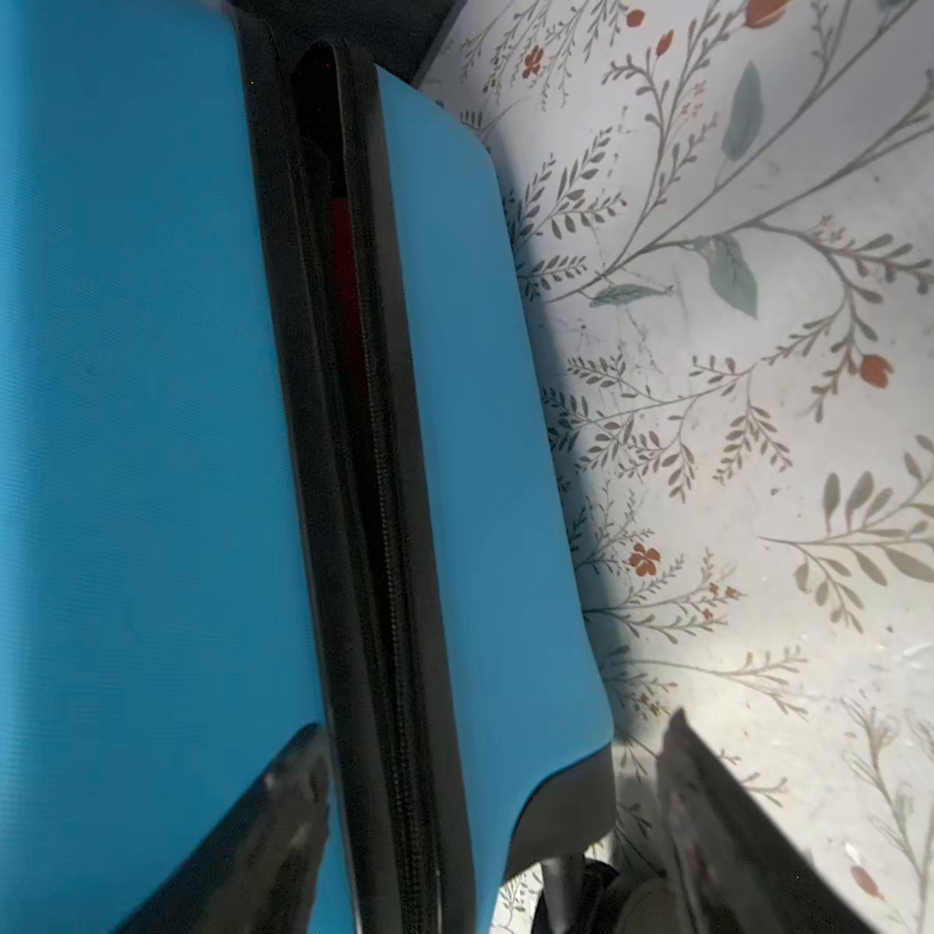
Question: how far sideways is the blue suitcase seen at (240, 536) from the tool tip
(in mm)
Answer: Left by 72 mm

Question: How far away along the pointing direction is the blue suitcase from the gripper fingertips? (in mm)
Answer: 63 mm

